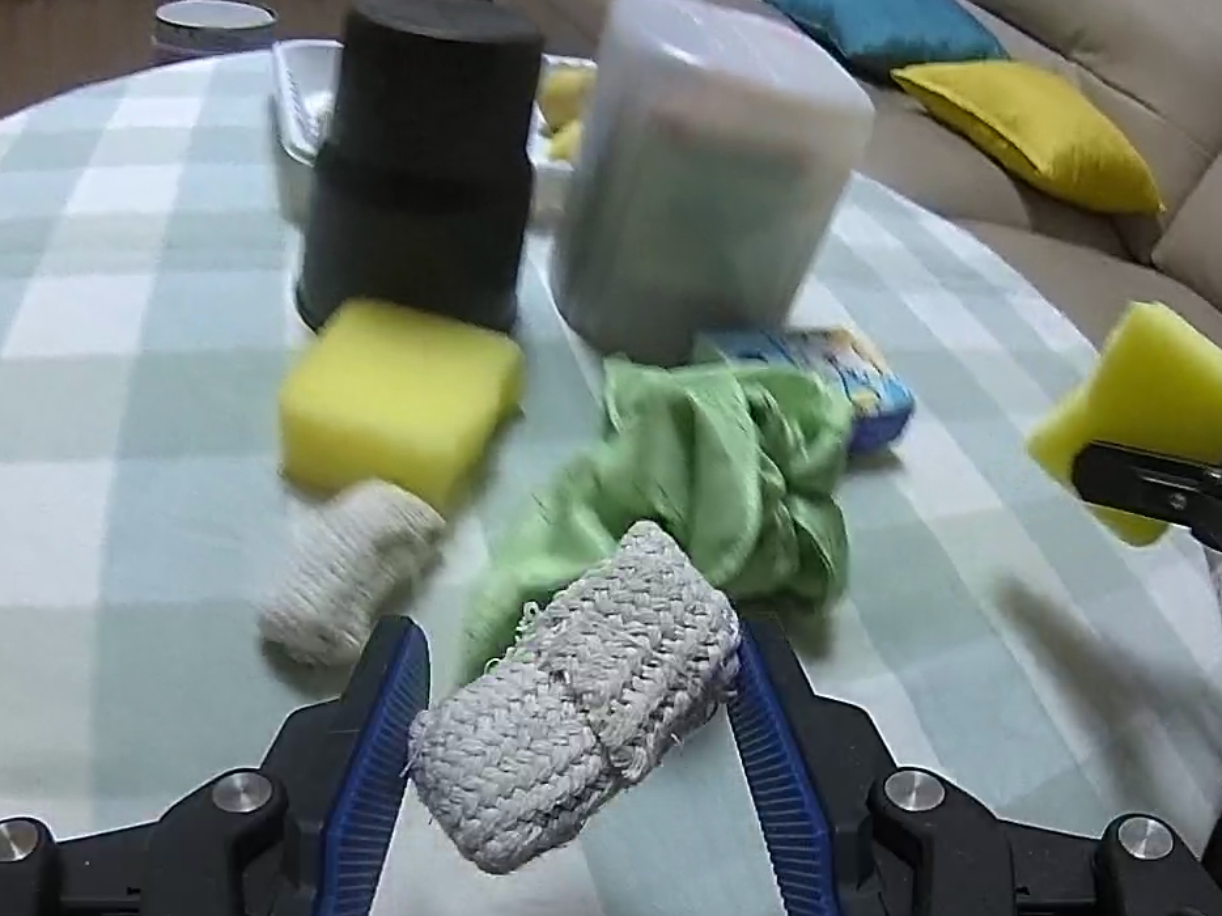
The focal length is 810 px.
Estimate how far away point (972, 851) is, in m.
0.06
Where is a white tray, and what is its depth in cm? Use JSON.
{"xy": [300, 128], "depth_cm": 33.8}
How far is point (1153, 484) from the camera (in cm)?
18.3
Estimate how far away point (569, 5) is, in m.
1.64
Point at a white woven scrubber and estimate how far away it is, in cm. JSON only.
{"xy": [627, 660], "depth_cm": 10.5}
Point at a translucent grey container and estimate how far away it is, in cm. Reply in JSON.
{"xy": [728, 135], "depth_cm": 24.8}
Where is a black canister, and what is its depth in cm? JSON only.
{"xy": [423, 182], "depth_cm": 24.3}
